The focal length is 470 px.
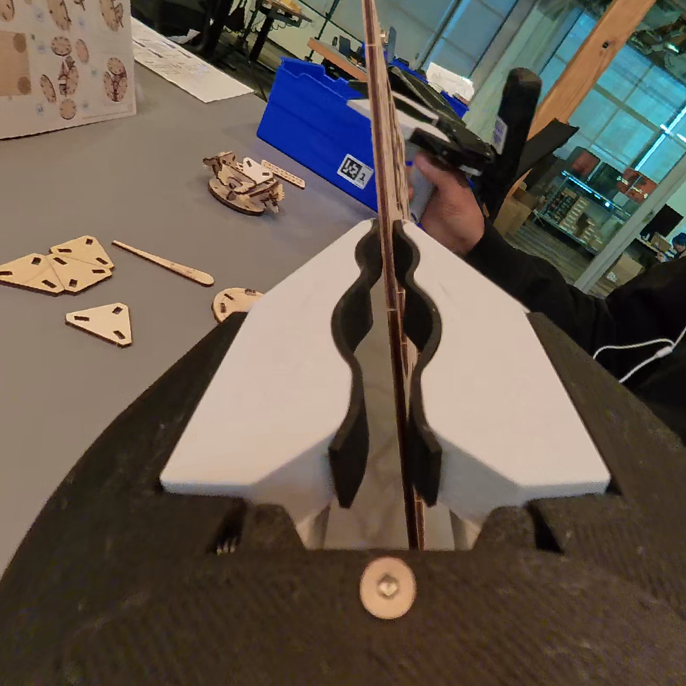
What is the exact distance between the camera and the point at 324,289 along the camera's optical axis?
102 mm

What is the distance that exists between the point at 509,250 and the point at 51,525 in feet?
1.662

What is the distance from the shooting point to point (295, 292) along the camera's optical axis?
0.336 ft

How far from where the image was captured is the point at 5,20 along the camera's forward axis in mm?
281

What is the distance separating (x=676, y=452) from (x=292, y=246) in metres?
0.364

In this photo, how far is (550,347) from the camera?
0.084 m

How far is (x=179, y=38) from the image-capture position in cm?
223.1

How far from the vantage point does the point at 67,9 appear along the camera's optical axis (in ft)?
1.067

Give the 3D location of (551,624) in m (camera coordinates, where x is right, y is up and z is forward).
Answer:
(0.022, -0.028, 0.051)

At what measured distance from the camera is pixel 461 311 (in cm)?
9.4

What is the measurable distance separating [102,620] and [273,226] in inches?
15.18

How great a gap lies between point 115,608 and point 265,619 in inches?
0.63

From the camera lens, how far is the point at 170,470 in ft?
0.239

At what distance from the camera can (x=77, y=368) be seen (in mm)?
218

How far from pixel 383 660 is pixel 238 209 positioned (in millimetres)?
390

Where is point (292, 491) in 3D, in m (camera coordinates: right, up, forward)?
(-0.006, -0.020, 0.071)

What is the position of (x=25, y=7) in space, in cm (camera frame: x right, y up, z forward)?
(-19.9, 21.6, 29.1)
